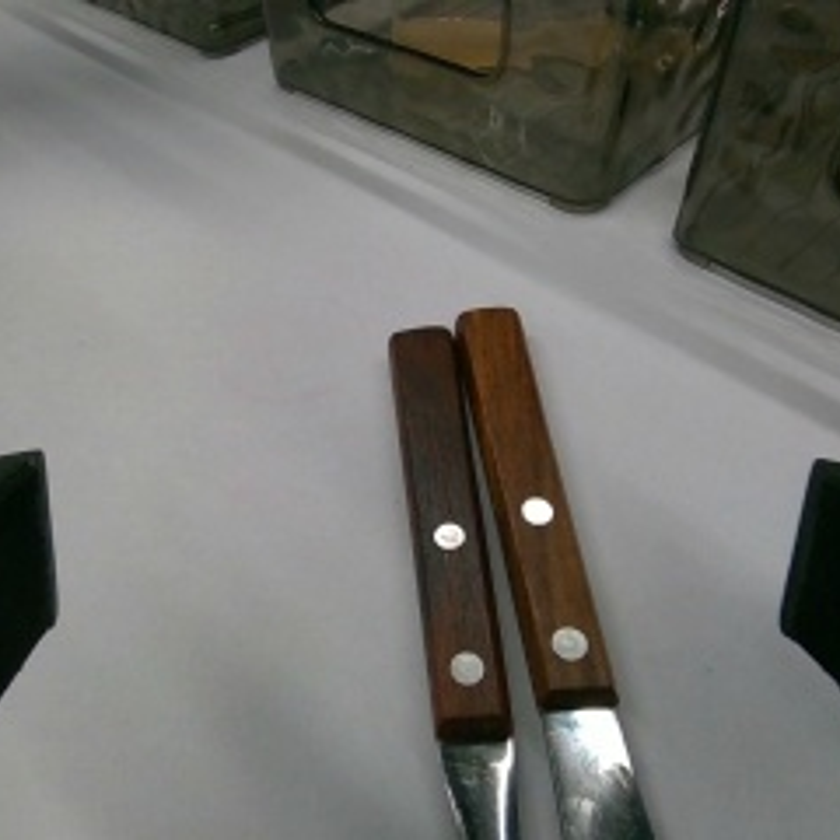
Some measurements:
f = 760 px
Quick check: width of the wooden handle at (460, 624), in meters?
about 0.013 meters
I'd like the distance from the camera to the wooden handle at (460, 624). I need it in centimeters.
about 13.4 centimeters
